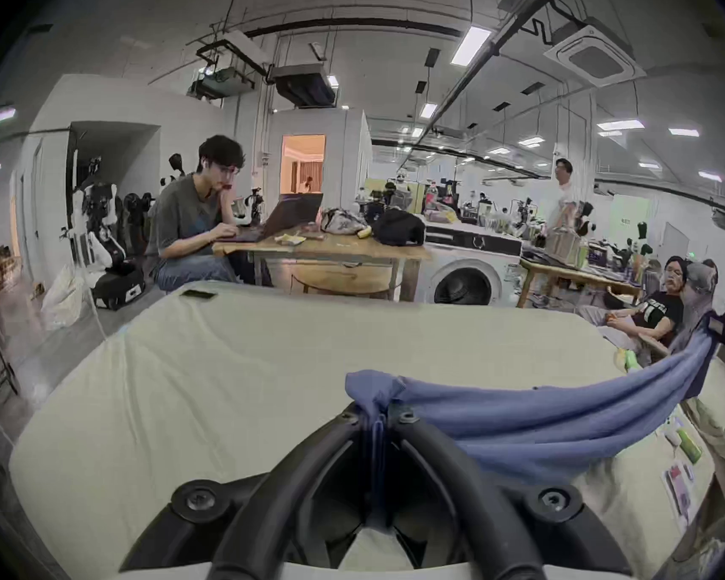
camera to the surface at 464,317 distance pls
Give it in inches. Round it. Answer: 26in
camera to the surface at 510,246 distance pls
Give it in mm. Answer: 1204mm
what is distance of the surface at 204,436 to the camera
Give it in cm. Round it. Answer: 28cm
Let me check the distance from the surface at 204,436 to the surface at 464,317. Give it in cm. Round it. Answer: 69cm
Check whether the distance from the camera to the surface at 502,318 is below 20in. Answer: no
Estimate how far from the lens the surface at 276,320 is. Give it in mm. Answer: 597mm
